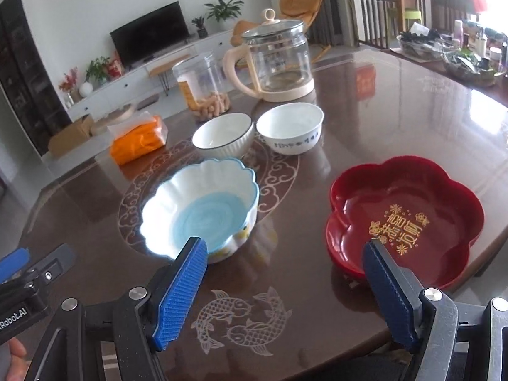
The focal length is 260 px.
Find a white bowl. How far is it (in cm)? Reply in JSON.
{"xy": [290, 128], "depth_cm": 45.6}
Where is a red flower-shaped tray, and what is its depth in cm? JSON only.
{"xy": [424, 216], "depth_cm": 26.5}
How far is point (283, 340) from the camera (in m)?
0.220
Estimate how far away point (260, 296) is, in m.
0.262
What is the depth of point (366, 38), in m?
2.188
